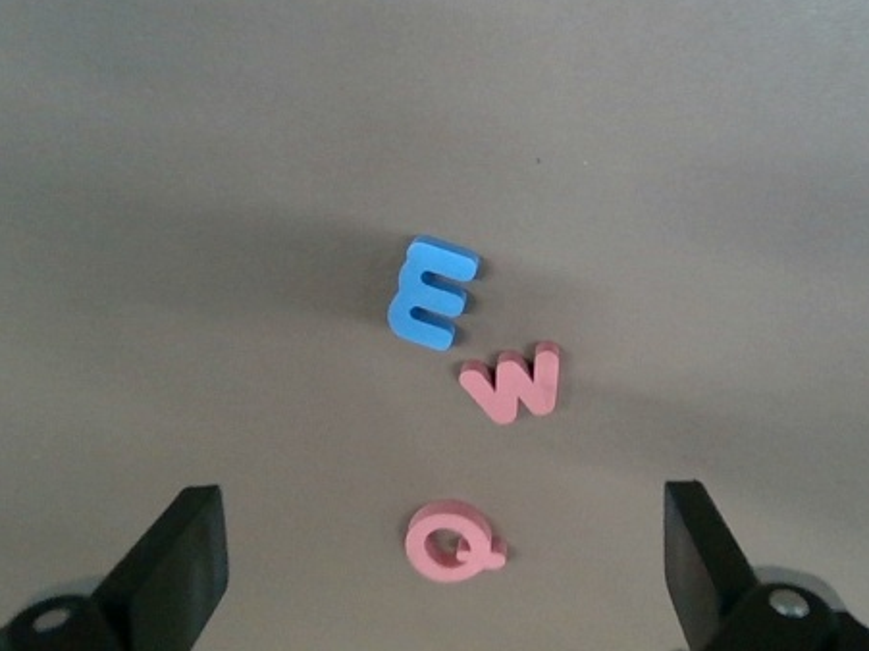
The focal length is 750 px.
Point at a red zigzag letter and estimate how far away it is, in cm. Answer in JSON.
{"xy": [498, 393], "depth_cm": 26.4}
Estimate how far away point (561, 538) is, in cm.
28.9
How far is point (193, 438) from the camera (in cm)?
28.9
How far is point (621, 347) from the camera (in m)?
0.263
